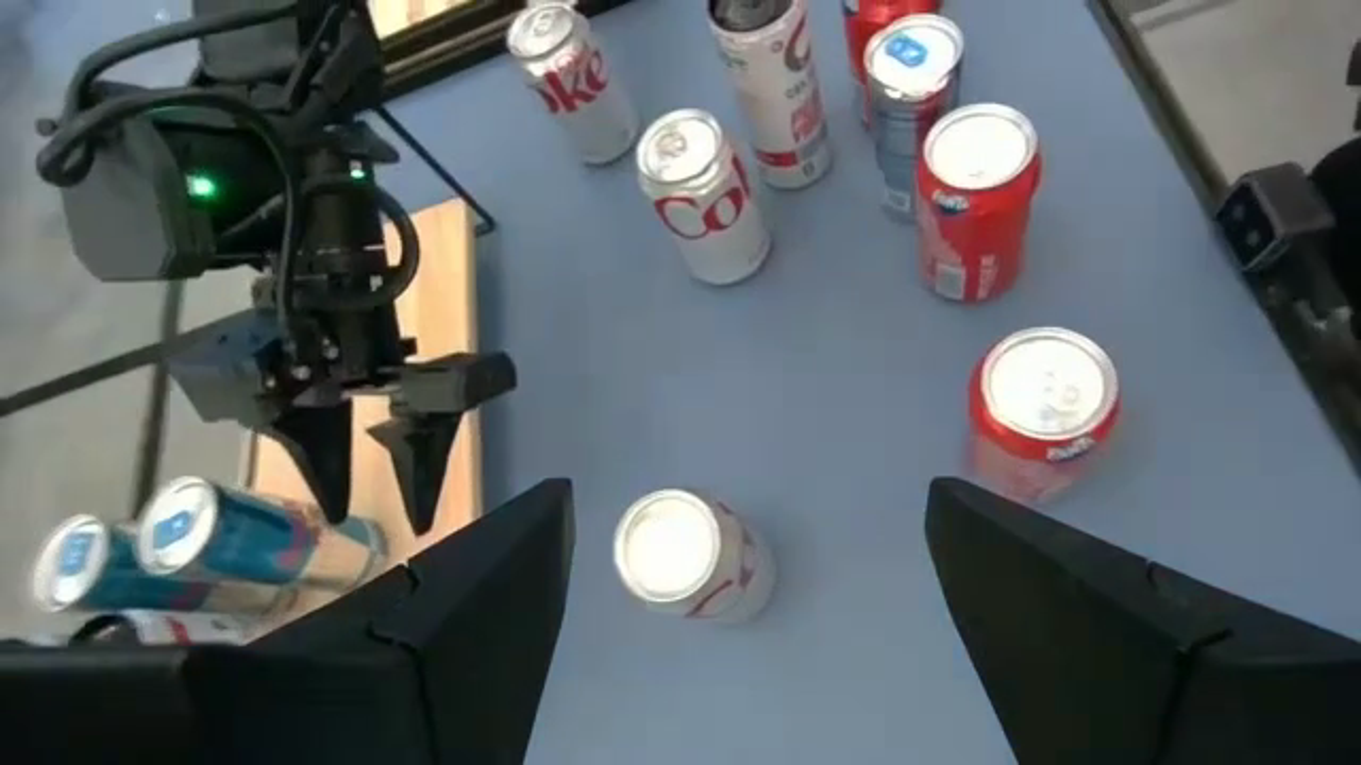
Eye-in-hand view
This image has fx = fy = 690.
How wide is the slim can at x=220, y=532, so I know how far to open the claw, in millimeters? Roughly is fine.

46 mm.

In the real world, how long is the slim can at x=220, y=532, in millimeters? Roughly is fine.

138 mm.

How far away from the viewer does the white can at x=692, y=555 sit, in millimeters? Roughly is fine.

318 mm.

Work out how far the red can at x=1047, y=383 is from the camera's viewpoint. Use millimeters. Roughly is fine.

302 mm.

